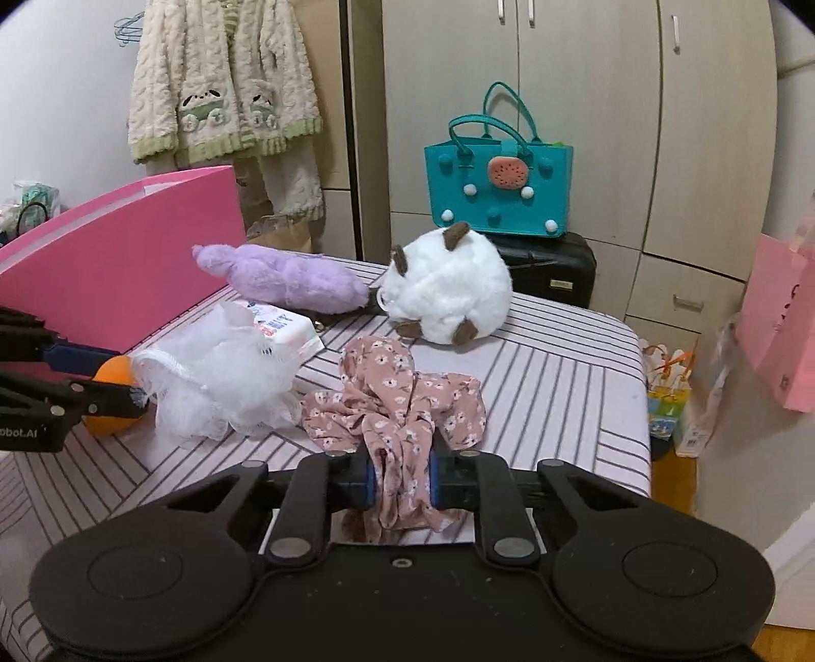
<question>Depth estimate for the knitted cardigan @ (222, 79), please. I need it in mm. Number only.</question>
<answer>708</answer>
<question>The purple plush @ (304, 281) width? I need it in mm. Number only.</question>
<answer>36</answer>
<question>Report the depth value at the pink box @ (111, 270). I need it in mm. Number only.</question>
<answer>216</answer>
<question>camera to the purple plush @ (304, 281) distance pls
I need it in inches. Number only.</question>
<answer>9.1</answer>
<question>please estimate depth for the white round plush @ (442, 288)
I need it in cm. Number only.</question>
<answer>21.5</answer>
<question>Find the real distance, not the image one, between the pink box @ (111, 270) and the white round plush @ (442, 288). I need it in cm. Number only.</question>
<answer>23.9</answer>
